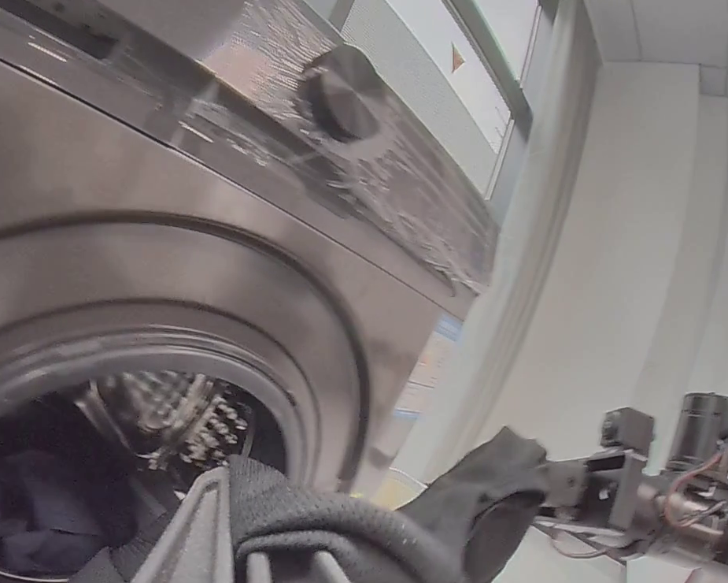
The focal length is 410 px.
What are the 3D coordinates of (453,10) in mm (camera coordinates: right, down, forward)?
(439, -1129, 1521)

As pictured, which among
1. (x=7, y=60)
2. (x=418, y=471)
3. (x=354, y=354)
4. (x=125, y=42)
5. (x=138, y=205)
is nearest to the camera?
(x=7, y=60)

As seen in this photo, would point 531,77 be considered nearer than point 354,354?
No

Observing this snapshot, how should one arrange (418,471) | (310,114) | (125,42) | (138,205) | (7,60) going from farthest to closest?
(418,471) > (310,114) > (138,205) > (125,42) > (7,60)

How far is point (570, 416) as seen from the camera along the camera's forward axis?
7.333 ft

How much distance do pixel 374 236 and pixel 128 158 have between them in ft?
0.58

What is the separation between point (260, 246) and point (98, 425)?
0.43 meters

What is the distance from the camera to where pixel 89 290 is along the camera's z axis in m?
0.17

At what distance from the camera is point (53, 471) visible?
1.170 feet

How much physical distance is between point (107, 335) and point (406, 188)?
0.23 meters

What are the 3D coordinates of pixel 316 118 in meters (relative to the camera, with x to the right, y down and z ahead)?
(-0.023, -0.097, 0.220)

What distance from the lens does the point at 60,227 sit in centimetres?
14.7

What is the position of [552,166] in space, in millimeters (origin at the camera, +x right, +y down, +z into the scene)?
(985, -605, 2056)

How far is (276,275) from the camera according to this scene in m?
0.25

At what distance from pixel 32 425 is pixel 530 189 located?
2.17 meters

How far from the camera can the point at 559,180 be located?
2.21m

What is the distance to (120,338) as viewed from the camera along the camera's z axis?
185 mm

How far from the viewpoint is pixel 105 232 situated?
0.16 meters

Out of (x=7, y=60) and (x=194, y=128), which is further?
(x=194, y=128)

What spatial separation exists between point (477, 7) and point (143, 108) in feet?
6.25

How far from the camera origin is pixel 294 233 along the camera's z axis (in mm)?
243

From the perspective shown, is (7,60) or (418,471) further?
(418,471)

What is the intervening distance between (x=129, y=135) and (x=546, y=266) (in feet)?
8.17
